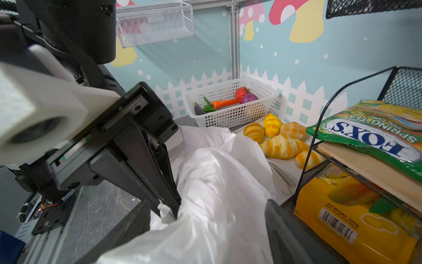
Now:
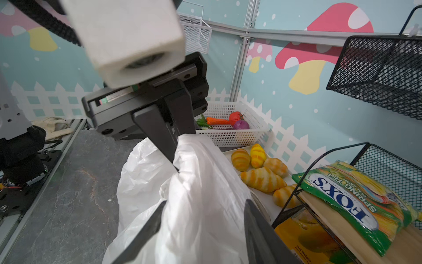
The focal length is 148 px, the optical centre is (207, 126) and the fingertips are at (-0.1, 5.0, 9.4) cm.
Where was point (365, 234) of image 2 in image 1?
[405, 169]
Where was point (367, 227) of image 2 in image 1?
[406, 160]
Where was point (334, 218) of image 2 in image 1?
[363, 161]
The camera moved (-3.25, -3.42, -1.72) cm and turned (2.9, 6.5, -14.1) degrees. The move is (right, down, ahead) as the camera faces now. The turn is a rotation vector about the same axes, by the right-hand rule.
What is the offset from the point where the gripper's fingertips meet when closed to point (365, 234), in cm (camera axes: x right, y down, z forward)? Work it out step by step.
In image 1: (405, 169)
Lens distortion: small, but non-square pixels can throw off triangulation
Depth by eye ≈ 20.0 cm
Right of the camera ≈ 21.5 cm
Down from the camera ≈ 13.7 cm
From the fingertips = (right, down, depth) - fingertips = (21.5, 13.7, 20.0) - (-0.1, 5.0, 9.4) = (21.6, 8.7, 10.6) cm
If I closed now, would that point be between the fingertips? no
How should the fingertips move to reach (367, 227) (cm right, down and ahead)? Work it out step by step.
In image 1: (406, 160)
Lens distortion: small, but non-square pixels can throw off triangulation
Depth by eye ≈ 20.3 cm
Right of the camera ≈ 22.0 cm
Down from the camera ≈ 13.0 cm
From the fingertips = (right, down, depth) - fingertips = (22.0, 13.0, 20.3) - (-0.1, 5.0, 9.4) = (22.1, 8.0, 10.9) cm
If I closed now, would that point be between the fingertips? no
